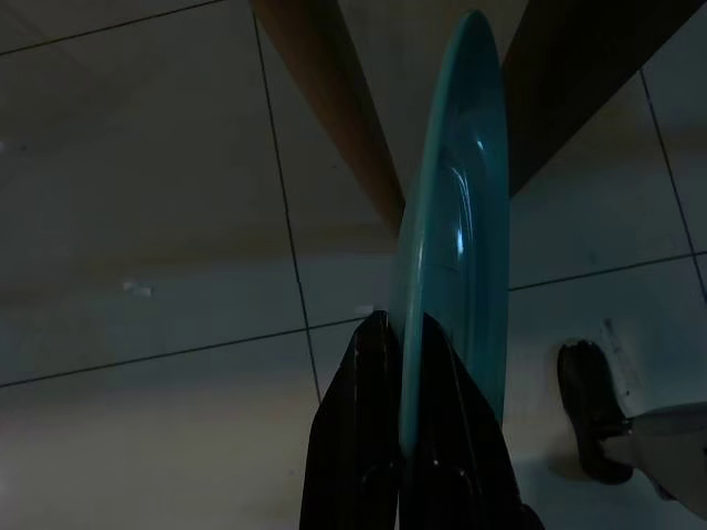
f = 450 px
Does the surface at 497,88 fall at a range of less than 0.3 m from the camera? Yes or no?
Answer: Yes.
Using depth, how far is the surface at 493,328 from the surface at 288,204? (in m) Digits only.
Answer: 0.518
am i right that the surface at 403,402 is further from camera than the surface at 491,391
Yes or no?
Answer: No.
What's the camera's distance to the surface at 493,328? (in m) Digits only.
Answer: 0.219
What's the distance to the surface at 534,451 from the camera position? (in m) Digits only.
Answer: 0.623
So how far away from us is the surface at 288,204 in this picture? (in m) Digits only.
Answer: 0.690
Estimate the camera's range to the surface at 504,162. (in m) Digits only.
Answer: 0.202
